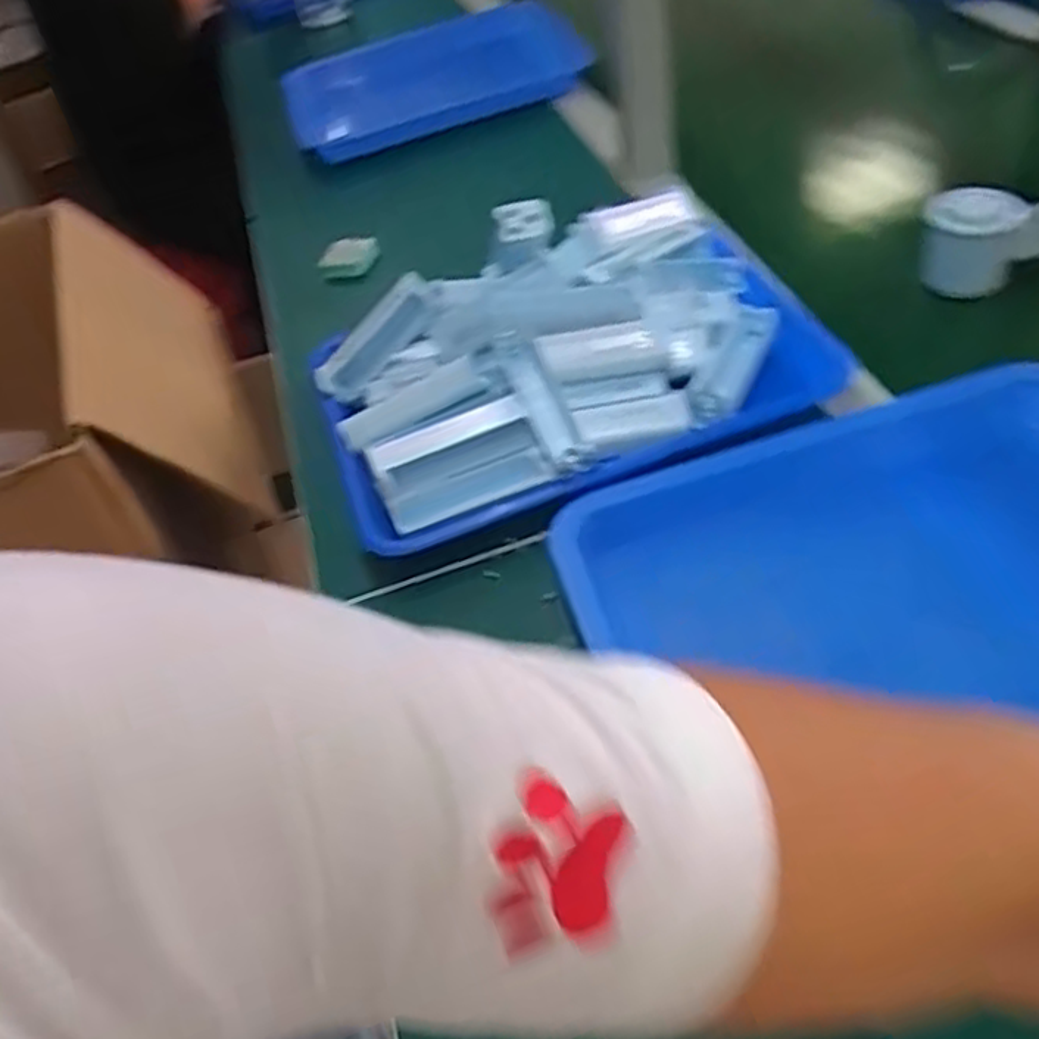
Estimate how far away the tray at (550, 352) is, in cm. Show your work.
Opposite edges: (353, 521), (846, 348)
Real size ≈ 35.6 cm
Apparent size = sqrt((846 - 353)^2 + (521 - 348)^2) = 522 px
Focal length ≈ 930 px
Depth = focal length * real size / apparent size = 930 * 35.6 / 522 = 63.4 cm
